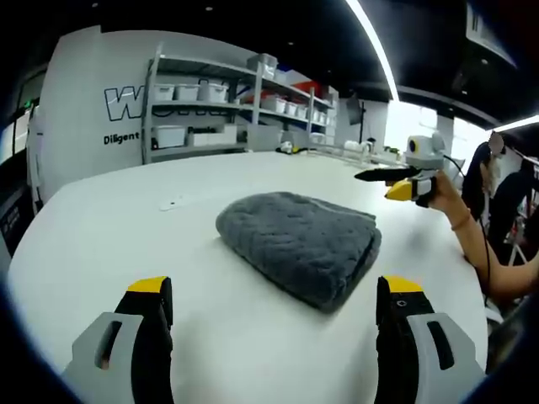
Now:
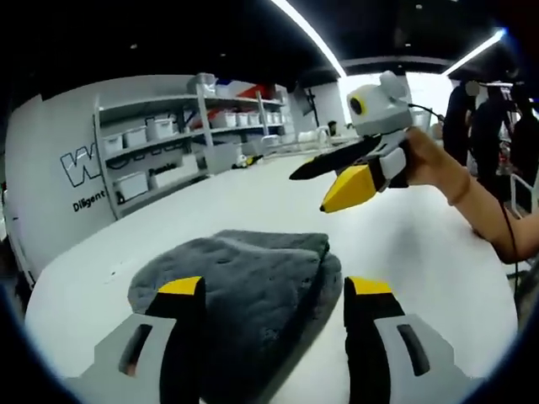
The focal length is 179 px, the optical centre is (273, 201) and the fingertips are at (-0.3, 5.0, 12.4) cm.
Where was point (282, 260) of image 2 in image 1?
[352, 220]
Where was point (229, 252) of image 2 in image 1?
[315, 207]
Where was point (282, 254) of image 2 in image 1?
[353, 216]
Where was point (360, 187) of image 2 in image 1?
[406, 192]
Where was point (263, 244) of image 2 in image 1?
[334, 208]
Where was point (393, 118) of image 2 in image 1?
[432, 161]
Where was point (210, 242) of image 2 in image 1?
[297, 197]
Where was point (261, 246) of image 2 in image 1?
[334, 209]
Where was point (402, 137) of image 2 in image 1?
[433, 174]
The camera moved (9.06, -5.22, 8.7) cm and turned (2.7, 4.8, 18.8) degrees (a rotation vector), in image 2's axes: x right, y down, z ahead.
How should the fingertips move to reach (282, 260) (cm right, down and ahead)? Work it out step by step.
Same point in image 1: (352, 220)
Lens distortion: too large to triangulate
Estimated depth ≈ 15.6 cm
Right of the camera ≈ 0.9 cm
Down from the camera ≈ 5.3 cm
Offset = (right, down, depth) - fingertips = (0.9, 5.3, 15.6) - (-0.3, 5.0, 12.4) = (1.2, 0.3, 3.2) cm
Would closing now pinch that exact spot? no
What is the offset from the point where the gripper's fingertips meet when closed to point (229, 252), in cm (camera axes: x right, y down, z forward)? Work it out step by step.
Same point in image 1: (315, 207)
Lens distortion: small
With the camera's turn undone = (315, 207) rotated by (-2.7, -4.8, -18.8) degrees = (301, 204)
Shift in x = 301 - 229 = 72 px
Pixels from centre = 301 - 273 = 28 px
Depth = (focal length * move right - pixels from centre * move ahead) / shift = (179 * 9.06 - 28 * 8.7) / 72 = (1621.74 - 243.6) / 72 = 1378.14 / 72 = 19.1 cm
Right of the camera ≈ -4.9 cm
Down from the camera ≈ 5.8 cm
Offset = (right, down, depth) - fingertips = (-4.9, 5.8, 19.1) - (-0.3, 5.0, 12.4) = (-4.6, 0.8, 6.7) cm
Would closing now pinch that exact spot? no
